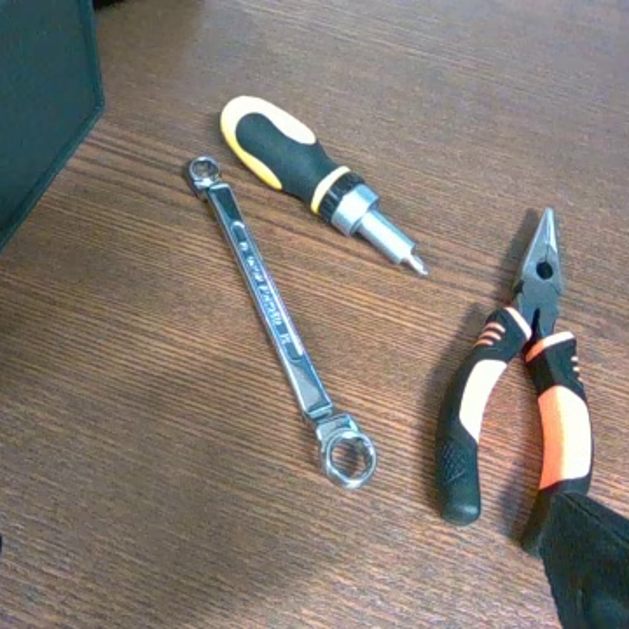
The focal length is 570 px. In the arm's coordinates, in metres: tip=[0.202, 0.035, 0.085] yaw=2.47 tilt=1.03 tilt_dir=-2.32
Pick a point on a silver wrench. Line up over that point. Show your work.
Silver wrench: pixel (331, 421)
Spot straight below the gripper: (231, 600)
Offset right in the picture ≈ 0.032 m
Offset up in the picture ≈ 0.059 m
Picture right, in the arm's axes = (cos(yaw), sin(yaw)) = (cos(2.47), sin(2.47)) = (-0.783, 0.622)
Picture up, in the arm's axes = (-sin(yaw), cos(yaw)) = (-0.622, -0.783)
Move = offset right * picture right + offset up * picture up = 0.032 * (-0.783, 0.622) + 0.059 * (-0.622, -0.783) = (-0.062, -0.026) m
New position = tip + move = (0.202, 0.035) + (-0.062, -0.026) = (0.140, 0.009) m
Length of the move = sqrt((-0.062)^2 + (-0.026)^2) = 0.067 m
Already lined up (within 0.02 m)? 0.067 >= 0.02, so no
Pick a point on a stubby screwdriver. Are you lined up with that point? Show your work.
Stubby screwdriver: pixel (276, 145)
Spot straight below the gripper: (231, 600)
Offset right in the picture ≈ 0.010 m
Offset up in the picture ≈ 0.178 m
Picture right, in the arm's axes = (cos(yaw), sin(yaw)) = (cos(2.47), sin(2.47)) = (-0.783, 0.622)
Picture up, in the arm's axes = (-sin(yaw), cos(yaw)) = (-0.622, -0.783)
Move = offset right * picture right + offset up * picture up = 0.010 * (-0.783, 0.622) + 0.178 * (-0.622, -0.783) = (-0.119, -0.133) m
New position = tip + move = (0.202, 0.035) + (-0.119, -0.133) = (0.083, -0.098) m
Length of the move = sqrt((-0.119)^2 + (-0.133)^2) = 0.178 m
Lined up (within 0.02 m)? 0.178 >= 0.02, so no
